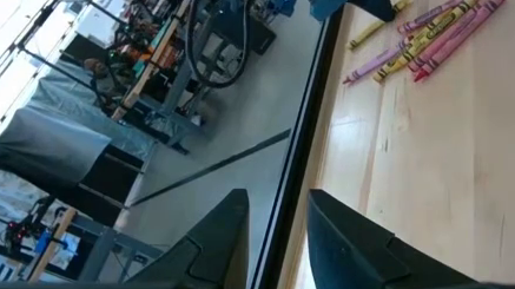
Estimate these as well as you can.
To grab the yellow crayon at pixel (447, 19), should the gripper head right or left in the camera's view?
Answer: Right
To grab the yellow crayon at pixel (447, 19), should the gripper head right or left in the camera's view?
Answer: Right
